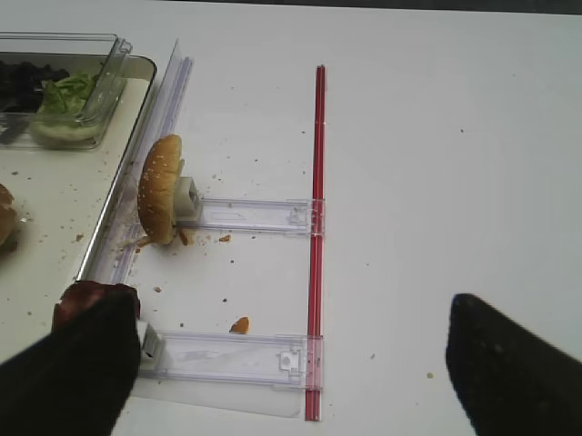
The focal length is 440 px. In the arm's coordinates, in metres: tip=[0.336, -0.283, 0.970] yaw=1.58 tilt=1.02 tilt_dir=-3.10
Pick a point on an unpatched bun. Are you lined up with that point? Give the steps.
Unpatched bun: pixel (159, 190)
Going straight down, the gripper lands: below the image
Gap right in the image ≈ -0.106 m
Gap up in the image ≈ 0.164 m
Image right, in the arm's axes = (cos(yaw), sin(yaw)) = (cos(1.58), sin(1.58)) = (-0.009, 1.000)
Image up, in the arm's axes = (-sin(yaw), cos(yaw)) = (-1.000, -0.009)
Move = gap right * image right + gap up * image up = -0.106 * (-0.009, 1.000) + 0.164 * (-1.000, -0.009) = (-0.163, -0.107) m
Target = tip + move = (0.336, -0.283) + (-0.163, -0.107) = (0.173, -0.390) m
Distance to move = sqrt((-0.163)^2 + (-0.107)^2) = 0.195 m
Lined up (within 0.02 m)? 0.195 >= 0.02, so no
